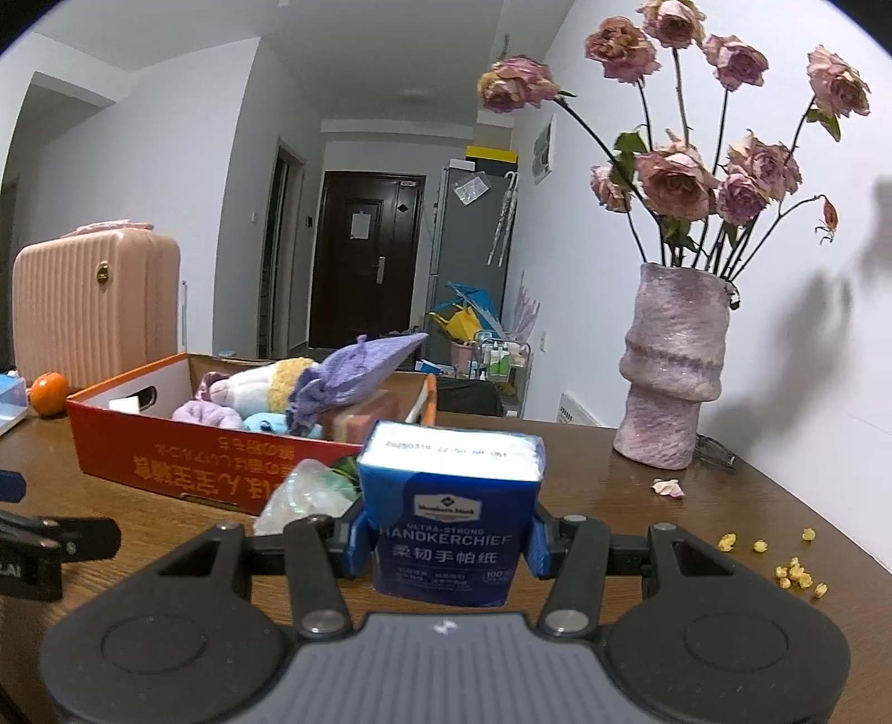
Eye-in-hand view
Which fits the blank to make this false, farther from or closer to: 'the tissue pack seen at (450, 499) is ___ the camera than the vase'? Answer: Farther from.
Which would hide a larger part of the camera image when carried close to the lens, the vase or the tissue pack? Answer: The vase.
Suppose the vase gets flicked horizontally so it crosses the whole picture before leaving. Does it go left or right? Answer: Left.
Which way should I slide the picture under the crop box to centre the vase, left or right? Answer: Left.
Turn this picture through a half turn: is the box seen at (146, 451) then on the right or left of it? Answer: Right.
Sliding the box seen at (146, 451) straight sideways out of the frame, which way is the longer trip, left or right? Answer: Right.
